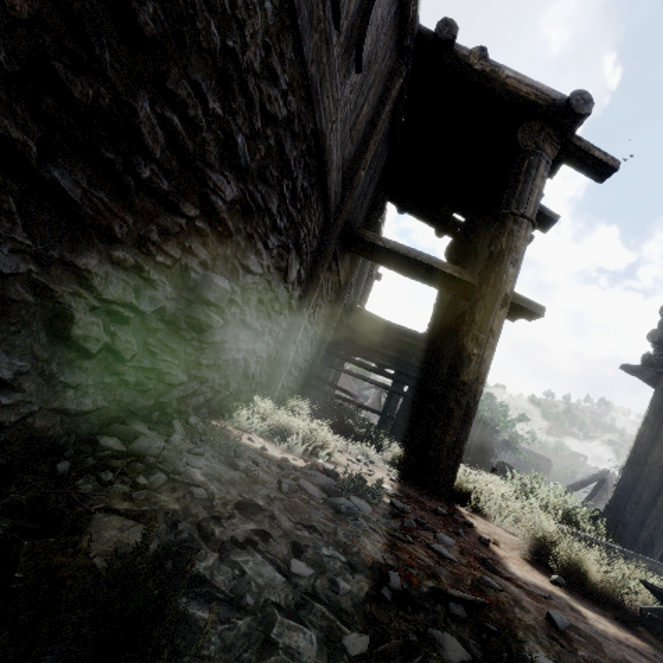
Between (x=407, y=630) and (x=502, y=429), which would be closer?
(x=407, y=630)

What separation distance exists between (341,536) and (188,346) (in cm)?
135

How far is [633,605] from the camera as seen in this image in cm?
291

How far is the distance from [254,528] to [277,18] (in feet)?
7.70

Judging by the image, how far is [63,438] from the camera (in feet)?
5.58

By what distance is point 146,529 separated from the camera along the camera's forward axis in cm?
128

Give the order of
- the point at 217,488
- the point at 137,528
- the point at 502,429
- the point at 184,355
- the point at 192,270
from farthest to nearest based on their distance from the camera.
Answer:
1. the point at 502,429
2. the point at 184,355
3. the point at 192,270
4. the point at 217,488
5. the point at 137,528

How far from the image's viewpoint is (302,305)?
5.19 meters

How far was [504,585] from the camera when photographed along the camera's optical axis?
232cm

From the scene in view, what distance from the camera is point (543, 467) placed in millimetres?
44564

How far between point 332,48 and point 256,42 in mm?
1059

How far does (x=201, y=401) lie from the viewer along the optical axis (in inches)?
124

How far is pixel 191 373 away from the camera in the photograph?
278 centimetres

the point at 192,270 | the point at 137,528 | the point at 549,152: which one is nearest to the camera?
the point at 137,528

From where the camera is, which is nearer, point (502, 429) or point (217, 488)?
point (217, 488)

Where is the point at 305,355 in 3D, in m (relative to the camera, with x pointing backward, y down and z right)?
(-6.79, 0.38, -0.41)

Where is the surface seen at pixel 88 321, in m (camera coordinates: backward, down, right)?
(-1.61, -0.04, -0.90)

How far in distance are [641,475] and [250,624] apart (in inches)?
278

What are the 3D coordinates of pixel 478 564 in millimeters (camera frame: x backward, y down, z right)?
(-2513, 1298, 807)

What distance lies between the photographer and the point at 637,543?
6113 millimetres

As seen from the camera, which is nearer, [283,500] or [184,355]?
[283,500]

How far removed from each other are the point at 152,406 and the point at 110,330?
79 centimetres

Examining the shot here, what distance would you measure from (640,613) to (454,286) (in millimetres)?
3806
